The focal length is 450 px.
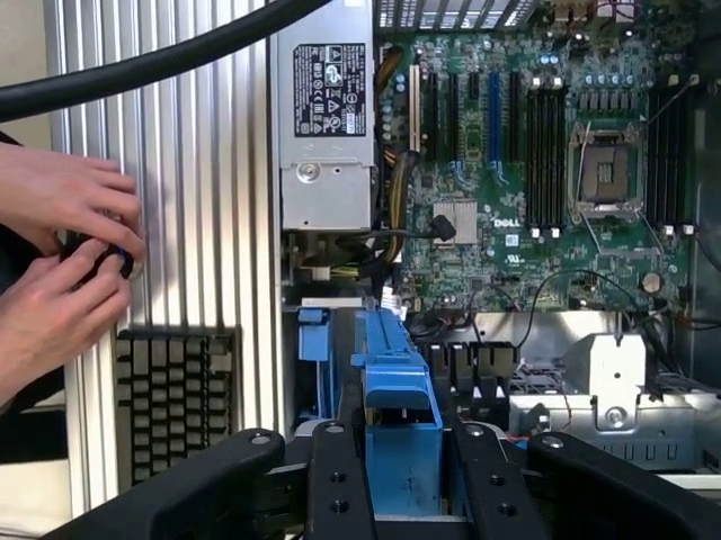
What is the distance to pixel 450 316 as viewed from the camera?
465 mm

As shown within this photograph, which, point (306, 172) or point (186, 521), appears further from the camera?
point (306, 172)

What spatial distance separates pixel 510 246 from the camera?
46.4 cm

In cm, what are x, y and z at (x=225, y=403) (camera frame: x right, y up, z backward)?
(-14.2, -13.6, -46.6)

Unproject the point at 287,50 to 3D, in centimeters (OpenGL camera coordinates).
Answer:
(-5.0, 15.7, -30.6)

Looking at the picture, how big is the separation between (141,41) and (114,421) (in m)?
0.42

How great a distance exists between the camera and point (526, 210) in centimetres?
45.8

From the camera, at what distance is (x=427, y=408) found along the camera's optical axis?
121 millimetres

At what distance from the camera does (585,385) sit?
1.298 ft

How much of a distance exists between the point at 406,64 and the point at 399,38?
2.8cm

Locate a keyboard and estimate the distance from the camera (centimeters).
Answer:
(175,394), 46.3 centimeters

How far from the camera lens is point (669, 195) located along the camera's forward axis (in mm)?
452

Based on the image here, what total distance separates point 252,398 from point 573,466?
442 millimetres

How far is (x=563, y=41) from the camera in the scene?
44.4 centimetres

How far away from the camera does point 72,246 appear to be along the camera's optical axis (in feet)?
1.47

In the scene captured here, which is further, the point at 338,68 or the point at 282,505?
the point at 338,68

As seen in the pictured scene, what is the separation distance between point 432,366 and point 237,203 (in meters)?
0.27

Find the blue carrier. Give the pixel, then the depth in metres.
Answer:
[399, 394], 0.120 metres

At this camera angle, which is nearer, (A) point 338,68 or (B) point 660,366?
(A) point 338,68
